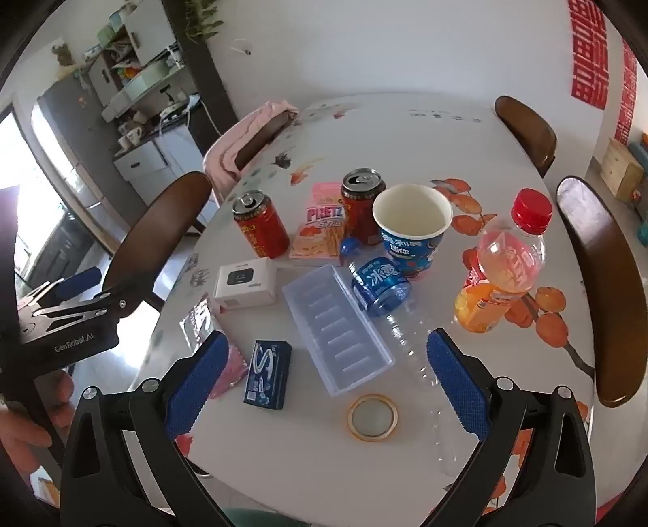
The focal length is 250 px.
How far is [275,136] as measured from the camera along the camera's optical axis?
0.825m

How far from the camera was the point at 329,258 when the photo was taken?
360mm

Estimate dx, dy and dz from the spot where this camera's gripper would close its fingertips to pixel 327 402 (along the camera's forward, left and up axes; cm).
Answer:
(13.1, 0.1, -12.4)

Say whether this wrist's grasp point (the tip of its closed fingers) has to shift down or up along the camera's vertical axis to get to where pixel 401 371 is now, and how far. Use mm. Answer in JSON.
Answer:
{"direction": "down", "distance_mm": 87}

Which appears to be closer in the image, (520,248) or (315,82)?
(520,248)

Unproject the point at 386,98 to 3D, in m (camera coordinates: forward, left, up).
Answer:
(0.779, -0.226, 0.642)

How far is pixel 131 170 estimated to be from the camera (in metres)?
1.167

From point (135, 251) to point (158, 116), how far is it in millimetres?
1258

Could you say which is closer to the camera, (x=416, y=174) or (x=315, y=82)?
(x=416, y=174)

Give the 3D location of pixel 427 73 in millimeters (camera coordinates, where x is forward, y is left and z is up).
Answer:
(710, -400, 765)

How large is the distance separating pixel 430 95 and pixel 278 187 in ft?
2.497

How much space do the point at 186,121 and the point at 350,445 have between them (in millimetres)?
1230

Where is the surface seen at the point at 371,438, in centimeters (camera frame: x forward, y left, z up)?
(22.2, -4.8, -19.1)

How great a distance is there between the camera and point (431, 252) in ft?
0.913

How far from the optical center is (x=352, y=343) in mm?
295

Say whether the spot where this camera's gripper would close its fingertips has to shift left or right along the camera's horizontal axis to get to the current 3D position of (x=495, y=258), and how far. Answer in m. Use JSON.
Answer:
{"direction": "right", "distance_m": 0.125}

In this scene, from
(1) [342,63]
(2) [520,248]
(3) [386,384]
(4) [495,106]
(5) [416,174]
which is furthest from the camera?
(1) [342,63]

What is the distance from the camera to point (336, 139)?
0.623 metres

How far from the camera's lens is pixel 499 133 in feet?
1.718

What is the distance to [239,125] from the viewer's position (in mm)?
716

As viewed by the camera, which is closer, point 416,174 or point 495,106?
point 416,174

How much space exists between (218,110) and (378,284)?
1.214 metres

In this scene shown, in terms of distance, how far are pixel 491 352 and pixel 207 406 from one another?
385mm

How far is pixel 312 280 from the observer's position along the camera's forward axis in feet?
1.141

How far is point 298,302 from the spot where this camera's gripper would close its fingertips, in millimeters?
208

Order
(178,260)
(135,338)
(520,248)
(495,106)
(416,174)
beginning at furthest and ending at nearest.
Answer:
1. (178,260)
2. (135,338)
3. (495,106)
4. (416,174)
5. (520,248)

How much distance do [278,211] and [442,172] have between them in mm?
350
